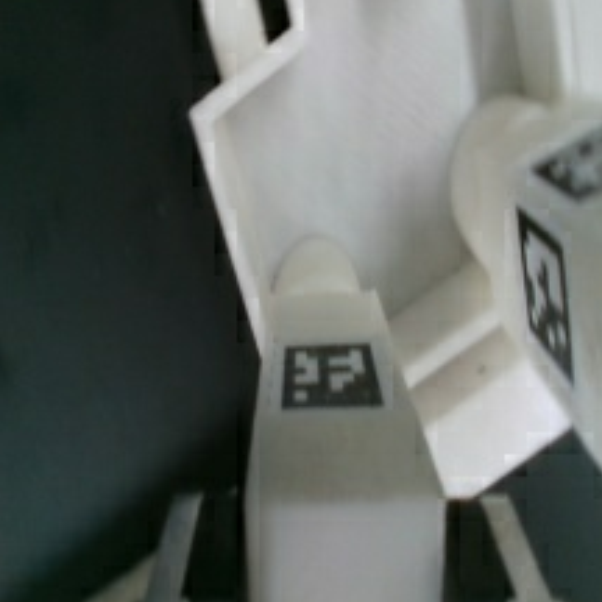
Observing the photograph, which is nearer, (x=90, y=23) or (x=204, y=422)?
(x=90, y=23)

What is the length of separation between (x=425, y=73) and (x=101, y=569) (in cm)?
16.4

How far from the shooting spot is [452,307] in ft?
0.47

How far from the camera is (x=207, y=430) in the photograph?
17.1 cm

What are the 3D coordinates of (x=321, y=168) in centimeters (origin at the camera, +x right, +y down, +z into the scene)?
(0.7, -2.6, 15.0)

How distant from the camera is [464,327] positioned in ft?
0.45

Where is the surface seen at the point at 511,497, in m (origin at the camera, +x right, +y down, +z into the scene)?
(0.086, 0.045, 0.180)

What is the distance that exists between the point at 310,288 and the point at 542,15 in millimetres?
83

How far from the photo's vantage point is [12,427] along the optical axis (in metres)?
0.17

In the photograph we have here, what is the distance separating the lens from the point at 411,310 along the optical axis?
0.16m

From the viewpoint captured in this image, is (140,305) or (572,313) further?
(140,305)

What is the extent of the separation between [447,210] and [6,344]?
161 millimetres

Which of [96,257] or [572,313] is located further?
[96,257]

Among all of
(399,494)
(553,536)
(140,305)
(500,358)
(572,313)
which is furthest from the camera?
(553,536)

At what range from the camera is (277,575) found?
0.222 ft

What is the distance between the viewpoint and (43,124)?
14.8 cm

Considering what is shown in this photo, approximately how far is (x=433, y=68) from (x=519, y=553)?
0.10 m

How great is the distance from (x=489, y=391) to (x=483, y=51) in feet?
0.21

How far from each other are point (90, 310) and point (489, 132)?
0.14m

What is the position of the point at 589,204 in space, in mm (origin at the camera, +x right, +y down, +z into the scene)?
(56, -10, 84)

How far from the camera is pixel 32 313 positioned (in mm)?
160

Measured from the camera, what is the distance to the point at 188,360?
0.17 m

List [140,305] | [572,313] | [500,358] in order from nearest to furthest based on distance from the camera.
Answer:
[572,313] → [500,358] → [140,305]
